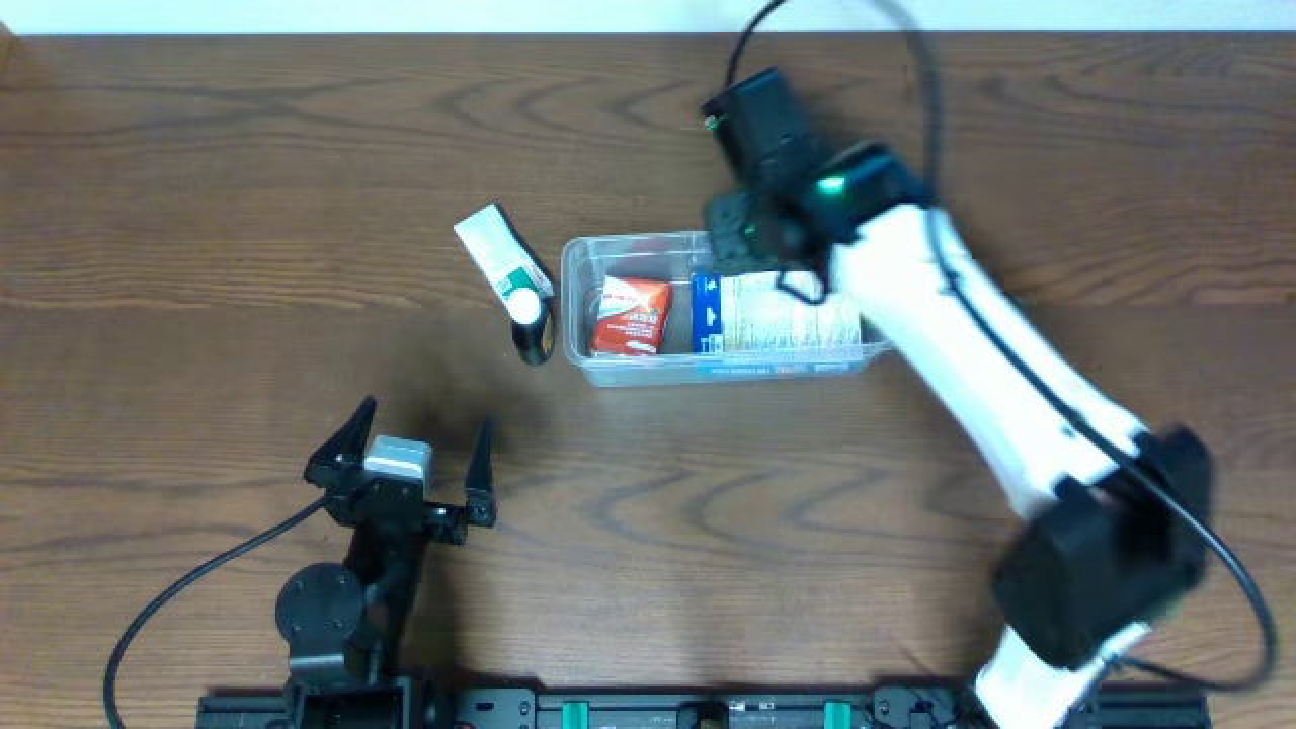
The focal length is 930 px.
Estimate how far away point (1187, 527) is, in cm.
45.2
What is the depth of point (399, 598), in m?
0.68
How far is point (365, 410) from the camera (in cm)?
74.4
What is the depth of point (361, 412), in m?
0.74
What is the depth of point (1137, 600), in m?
0.47
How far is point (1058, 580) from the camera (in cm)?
44.4
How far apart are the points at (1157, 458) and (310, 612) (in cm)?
49.5
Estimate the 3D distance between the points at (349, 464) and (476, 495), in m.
0.12
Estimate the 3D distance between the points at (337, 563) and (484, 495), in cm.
12.8
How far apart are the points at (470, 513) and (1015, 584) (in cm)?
40.8
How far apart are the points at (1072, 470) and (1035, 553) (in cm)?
4.5
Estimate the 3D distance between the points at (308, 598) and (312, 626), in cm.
1.9
